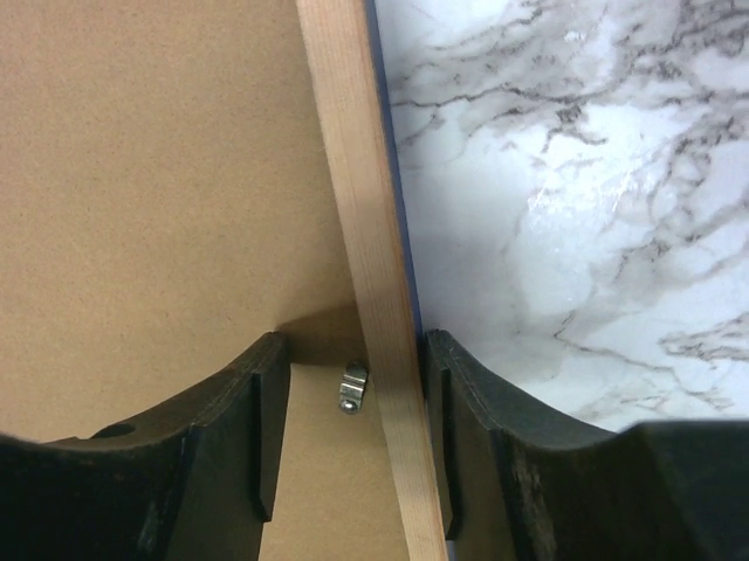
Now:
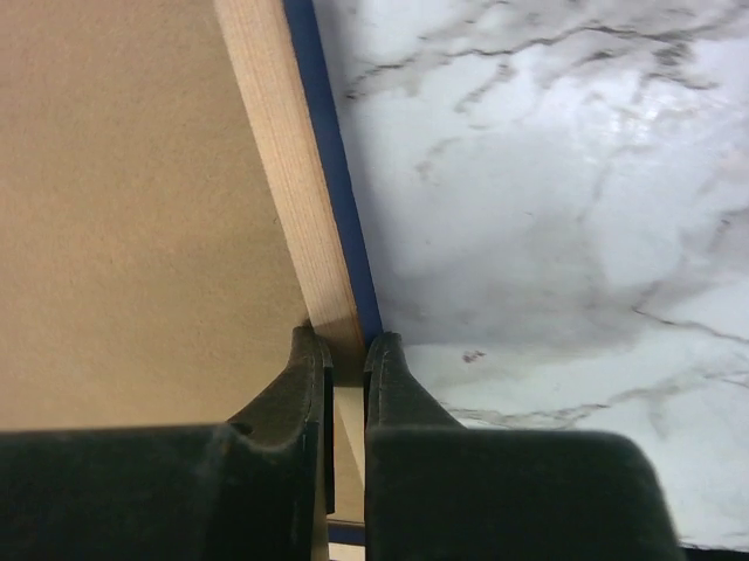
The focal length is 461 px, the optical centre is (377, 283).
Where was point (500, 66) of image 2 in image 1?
[430, 115]
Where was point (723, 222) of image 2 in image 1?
[623, 258]
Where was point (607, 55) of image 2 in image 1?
[519, 112]
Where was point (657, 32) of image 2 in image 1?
[557, 95]
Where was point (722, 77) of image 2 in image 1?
[610, 135]
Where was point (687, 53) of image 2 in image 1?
[581, 113]
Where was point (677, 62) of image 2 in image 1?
[574, 120]
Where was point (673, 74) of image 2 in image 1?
[572, 130]
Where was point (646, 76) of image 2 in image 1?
[551, 131]
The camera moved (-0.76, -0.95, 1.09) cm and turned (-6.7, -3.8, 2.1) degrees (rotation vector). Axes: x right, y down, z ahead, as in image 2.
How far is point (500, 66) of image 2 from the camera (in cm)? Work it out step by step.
Match in image 1: (430, 115)
Lens distortion: small
Corrected for the turn = (430, 115) rotated by (6.7, 3.8, -2.1) degrees = (457, 46)
Disparity in x = 457 - 500 = -43 px
Pixels from centre = 457 - 377 = 80 px
Depth = (focal length × move right - pixels from centre × move ahead) / disparity = (461 × (-0.76) - 80 × 1.09) / (-43) = (-350.36 - 87.2) / (-43) = -437.56 / (-43) = 10.2 cm
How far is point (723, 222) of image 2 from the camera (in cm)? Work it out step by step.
Match in image 1: (623, 258)
Lens distortion: small
Corrected for the turn = (623, 258) rotated by (6.7, 3.8, -2.1) degrees = (666, 191)
Disparity in x = 666 - 723 = -57 px
Pixels from centre = 666 - 377 = 289 px
Depth = (focal length × move right - pixels from centre × move ahead) / disparity = (461 × (-0.76) - 289 × 1.09) / (-57) = (-350.36 - 315.01) / (-57) = -665.37 / (-57) = 11.7 cm
